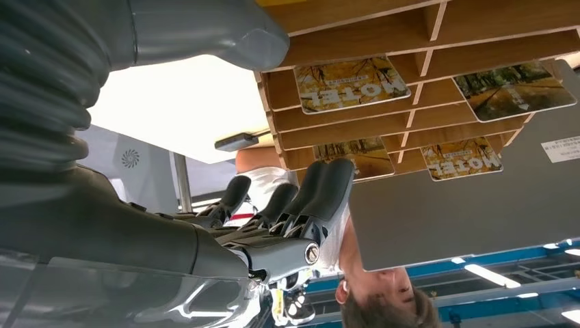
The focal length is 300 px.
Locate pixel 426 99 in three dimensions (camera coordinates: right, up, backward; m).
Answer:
(0.095, 0.048, -0.203)

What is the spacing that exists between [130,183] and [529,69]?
157.3cm

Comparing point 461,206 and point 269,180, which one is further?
point 269,180

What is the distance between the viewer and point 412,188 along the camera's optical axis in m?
0.378

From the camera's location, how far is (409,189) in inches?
14.91

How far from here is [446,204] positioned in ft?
1.200

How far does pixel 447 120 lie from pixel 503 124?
57mm

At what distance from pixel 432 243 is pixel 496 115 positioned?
9.01 inches

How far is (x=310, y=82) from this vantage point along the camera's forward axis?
0.155m

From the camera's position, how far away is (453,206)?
1.194 feet

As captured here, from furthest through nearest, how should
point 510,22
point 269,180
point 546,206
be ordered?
1. point 269,180
2. point 546,206
3. point 510,22

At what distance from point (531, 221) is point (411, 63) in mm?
296

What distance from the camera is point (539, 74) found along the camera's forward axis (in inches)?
6.87

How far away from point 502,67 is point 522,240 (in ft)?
0.849

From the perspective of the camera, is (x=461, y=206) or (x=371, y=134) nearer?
(x=371, y=134)

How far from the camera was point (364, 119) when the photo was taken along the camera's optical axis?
22.5 centimetres

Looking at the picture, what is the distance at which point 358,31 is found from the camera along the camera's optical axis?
16.1 centimetres

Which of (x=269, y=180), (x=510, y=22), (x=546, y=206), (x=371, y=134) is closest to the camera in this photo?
(x=510, y=22)

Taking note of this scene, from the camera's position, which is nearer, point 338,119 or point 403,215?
point 338,119

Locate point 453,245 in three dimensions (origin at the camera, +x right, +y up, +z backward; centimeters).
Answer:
(19.5, -9.3, -34.8)

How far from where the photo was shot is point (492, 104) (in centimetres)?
16.9

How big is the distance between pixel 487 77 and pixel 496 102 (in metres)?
0.019

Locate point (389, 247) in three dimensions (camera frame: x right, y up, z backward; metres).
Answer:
(0.122, -0.096, -0.358)
